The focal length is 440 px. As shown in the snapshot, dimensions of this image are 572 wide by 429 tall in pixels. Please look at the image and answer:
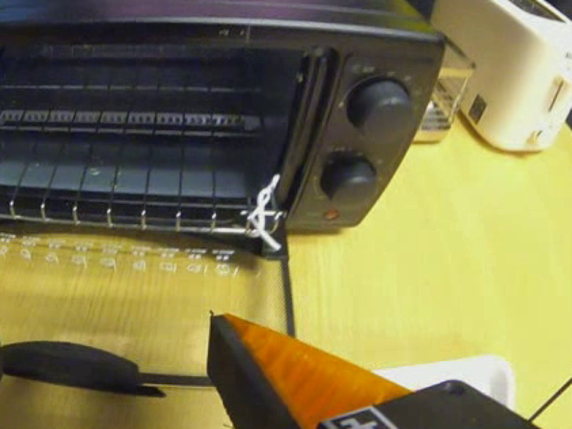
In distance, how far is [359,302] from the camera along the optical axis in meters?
0.34

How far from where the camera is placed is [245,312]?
0.31 m

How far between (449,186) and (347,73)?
9.68 inches

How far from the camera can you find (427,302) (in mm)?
347

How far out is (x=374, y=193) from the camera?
0.33 metres

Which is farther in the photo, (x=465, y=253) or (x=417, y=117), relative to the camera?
(x=465, y=253)

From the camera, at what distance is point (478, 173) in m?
0.45

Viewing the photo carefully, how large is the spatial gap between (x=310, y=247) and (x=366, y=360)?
0.11 metres

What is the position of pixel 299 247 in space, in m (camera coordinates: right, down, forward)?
(0.012, 0.030, 0.352)

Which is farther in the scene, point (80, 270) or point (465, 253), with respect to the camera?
point (465, 253)

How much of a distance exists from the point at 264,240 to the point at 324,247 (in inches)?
2.41

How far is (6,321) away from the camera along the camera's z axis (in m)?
0.26

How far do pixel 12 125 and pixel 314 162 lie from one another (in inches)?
9.71

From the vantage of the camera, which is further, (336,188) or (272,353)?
(336,188)

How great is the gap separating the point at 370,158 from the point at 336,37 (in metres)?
0.10

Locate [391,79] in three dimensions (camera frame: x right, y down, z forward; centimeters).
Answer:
(6.3, -8.0, 23.4)

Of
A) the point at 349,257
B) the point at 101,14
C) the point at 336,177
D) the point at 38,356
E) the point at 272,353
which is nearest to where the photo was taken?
the point at 272,353

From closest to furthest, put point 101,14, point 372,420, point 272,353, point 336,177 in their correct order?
point 372,420 < point 272,353 < point 101,14 < point 336,177

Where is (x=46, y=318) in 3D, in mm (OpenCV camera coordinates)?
(-157, 89, 271)

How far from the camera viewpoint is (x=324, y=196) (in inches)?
12.46

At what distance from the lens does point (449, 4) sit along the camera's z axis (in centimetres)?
47.6

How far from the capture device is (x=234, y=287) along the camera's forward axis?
0.32 m

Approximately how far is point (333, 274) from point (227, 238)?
0.294 feet
